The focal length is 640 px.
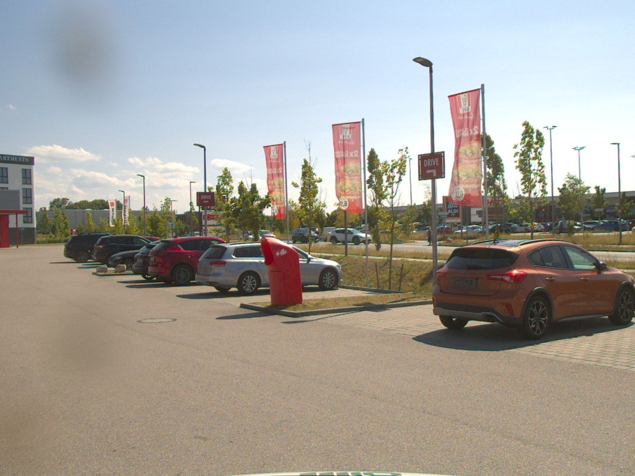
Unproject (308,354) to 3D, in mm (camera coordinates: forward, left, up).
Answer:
(8825, 119, -1527)

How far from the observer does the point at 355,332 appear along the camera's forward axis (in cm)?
1100

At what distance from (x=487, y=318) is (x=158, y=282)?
1692 centimetres

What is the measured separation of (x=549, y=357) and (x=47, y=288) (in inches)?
748

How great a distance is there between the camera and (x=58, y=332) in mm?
11301

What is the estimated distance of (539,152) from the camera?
19.0 metres

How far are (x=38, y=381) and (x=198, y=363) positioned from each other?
6.24ft

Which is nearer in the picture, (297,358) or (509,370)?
(509,370)

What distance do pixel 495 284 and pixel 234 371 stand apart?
4366 millimetres

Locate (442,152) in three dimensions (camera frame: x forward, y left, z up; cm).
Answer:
(1647, -322, 211)

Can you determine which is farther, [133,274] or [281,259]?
[133,274]

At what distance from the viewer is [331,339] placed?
395 inches

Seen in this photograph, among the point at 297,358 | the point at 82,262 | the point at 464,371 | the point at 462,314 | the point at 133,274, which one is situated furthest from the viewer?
the point at 82,262

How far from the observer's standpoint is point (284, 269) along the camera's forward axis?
46.0 feet

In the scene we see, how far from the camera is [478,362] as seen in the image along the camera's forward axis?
26.7ft

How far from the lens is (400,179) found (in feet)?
83.1

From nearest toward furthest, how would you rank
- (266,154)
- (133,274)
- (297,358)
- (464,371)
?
(464,371) < (297,358) < (133,274) < (266,154)

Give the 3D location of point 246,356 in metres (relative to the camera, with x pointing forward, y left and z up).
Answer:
(8.70, 0.97, -1.53)

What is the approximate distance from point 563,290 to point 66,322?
9.25 m

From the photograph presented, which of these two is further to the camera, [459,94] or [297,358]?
[459,94]

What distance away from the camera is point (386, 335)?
10.5 meters

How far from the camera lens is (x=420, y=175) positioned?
1721cm

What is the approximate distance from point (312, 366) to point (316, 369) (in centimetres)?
27
